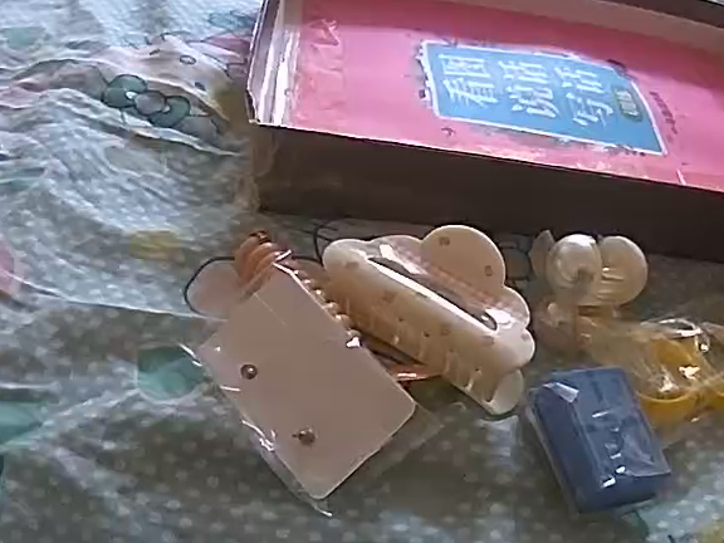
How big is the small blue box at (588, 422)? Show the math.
Actual size ≈ 4.5 cm
Edge pixels: (564, 371), (627, 507)
Apparent size = √((627 − 564)² + (507 − 371)²) = 150 px
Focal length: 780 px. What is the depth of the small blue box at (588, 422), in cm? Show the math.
Depth = focal length × actual size ÷ apparent size = 780 × 4.5 ÷ 150 = 23.4 cm
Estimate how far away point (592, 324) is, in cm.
26.2
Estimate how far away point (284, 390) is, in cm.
22.8
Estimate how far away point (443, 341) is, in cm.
23.7
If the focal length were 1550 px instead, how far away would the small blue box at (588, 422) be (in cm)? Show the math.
Depth = focal length × actual size ÷ apparent size = 1550 × 4.5 ÷ 150 = 46.5 cm
